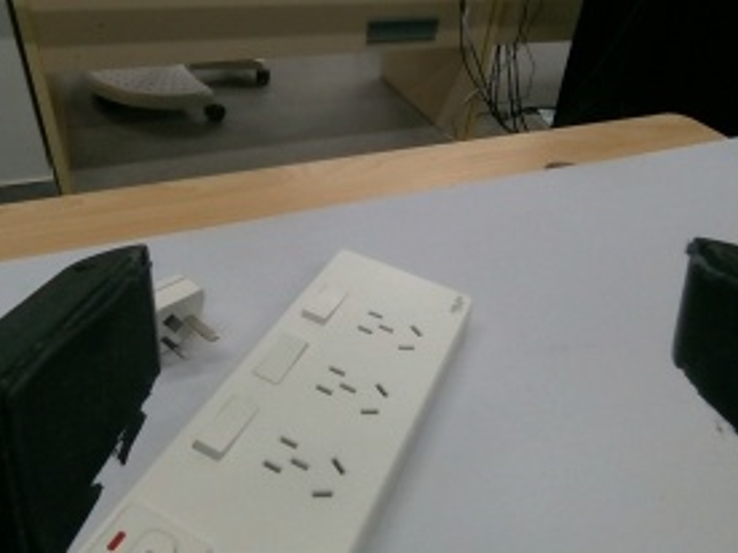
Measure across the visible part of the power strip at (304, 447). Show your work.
Real size: about 8.5 cm
Opposite edges: (228, 383), (375, 507)
Size in the image = sqrt((375 - 228)^2 + (507 - 383)^2) = 192 px
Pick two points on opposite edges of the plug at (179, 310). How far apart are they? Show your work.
Real size: about 3.1 cm
Opposite edges: (170, 279), (188, 338)
Size in the image = sqrt((188 - 170)^2 + (338 - 279)^2) = 62 px
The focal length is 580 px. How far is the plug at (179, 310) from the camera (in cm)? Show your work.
Distance from the camera = focal length * real size / size in the image = 580 * 3.1 / 62 = 29.0 cm
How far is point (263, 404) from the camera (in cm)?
25.6
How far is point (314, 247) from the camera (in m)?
0.390
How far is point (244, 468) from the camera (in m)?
0.231
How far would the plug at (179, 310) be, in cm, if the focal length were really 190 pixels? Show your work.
Distance from the camera = focal length * real size / size in the image = 190 * 3.1 / 62 = 9.5 cm
